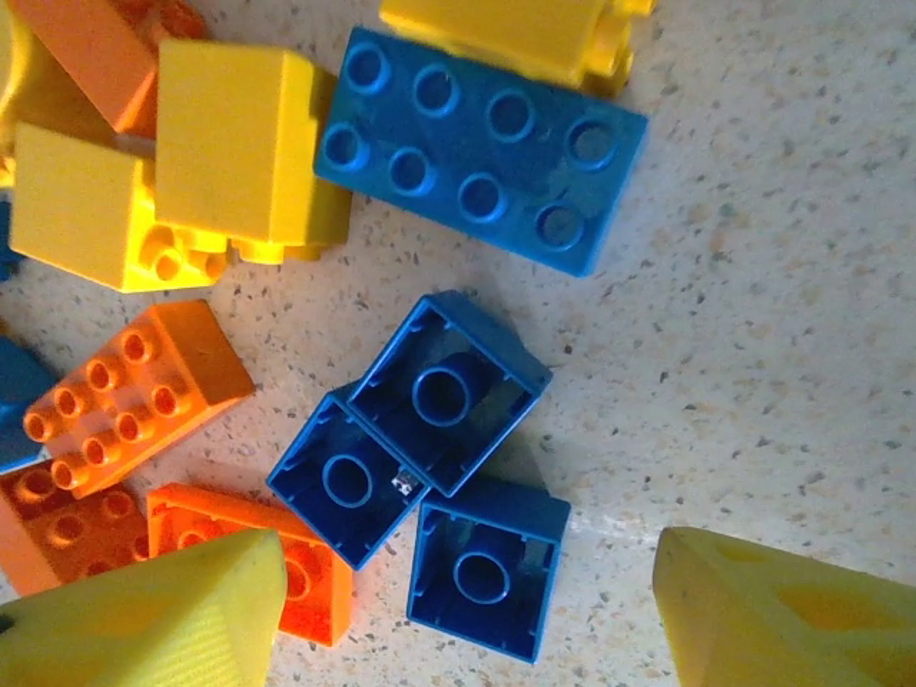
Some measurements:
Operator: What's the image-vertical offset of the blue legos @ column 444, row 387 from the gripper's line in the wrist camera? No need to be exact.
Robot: Up 1 centimeter.
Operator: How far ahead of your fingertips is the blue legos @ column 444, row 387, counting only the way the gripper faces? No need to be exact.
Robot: ~4 centimeters.
